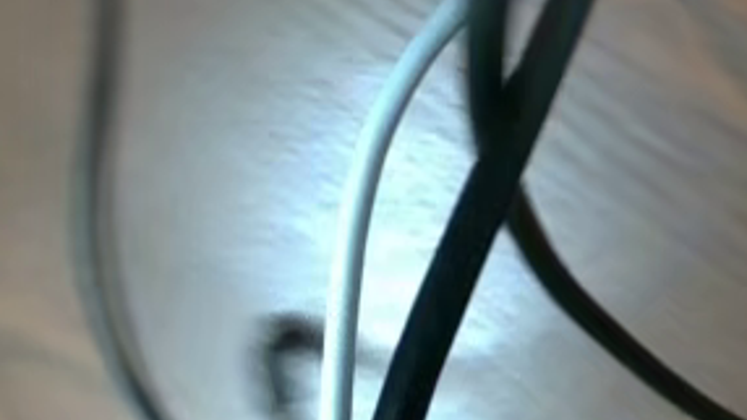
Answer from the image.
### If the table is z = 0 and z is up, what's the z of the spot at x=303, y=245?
0.0 centimeters.

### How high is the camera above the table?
17.5 centimeters.

